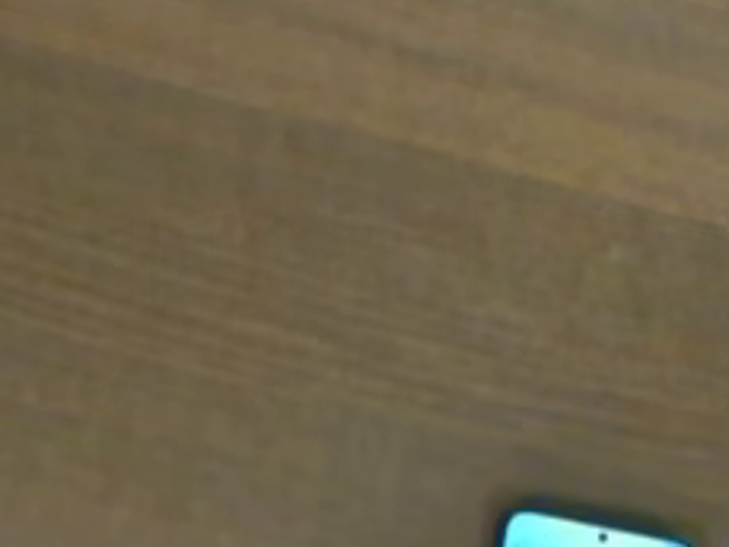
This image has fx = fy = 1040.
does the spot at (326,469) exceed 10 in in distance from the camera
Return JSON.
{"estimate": true}
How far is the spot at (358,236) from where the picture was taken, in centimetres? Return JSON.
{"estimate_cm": 40.3}
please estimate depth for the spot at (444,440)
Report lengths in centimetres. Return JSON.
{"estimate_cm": 39.6}
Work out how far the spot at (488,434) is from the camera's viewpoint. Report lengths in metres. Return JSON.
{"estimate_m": 0.400}
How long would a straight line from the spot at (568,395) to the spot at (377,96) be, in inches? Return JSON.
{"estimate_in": 5.5}
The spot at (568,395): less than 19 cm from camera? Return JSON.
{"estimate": false}
